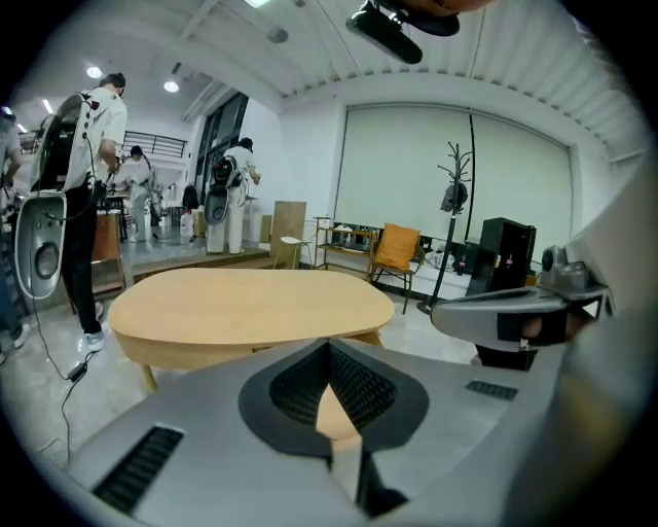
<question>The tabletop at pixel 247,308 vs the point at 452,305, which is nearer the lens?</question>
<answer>It looks like the point at 452,305 is nearer.</answer>
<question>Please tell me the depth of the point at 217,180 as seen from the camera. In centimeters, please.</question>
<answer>About 141.8 cm from the camera.</answer>
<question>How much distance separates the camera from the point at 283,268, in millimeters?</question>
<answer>Roughly 2282 mm from the viewpoint.</answer>
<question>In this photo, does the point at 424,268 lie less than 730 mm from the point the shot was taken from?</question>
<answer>No</answer>
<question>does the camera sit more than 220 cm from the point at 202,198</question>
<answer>Yes</answer>
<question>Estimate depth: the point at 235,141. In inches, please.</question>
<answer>Roughly 118.5 in.</answer>
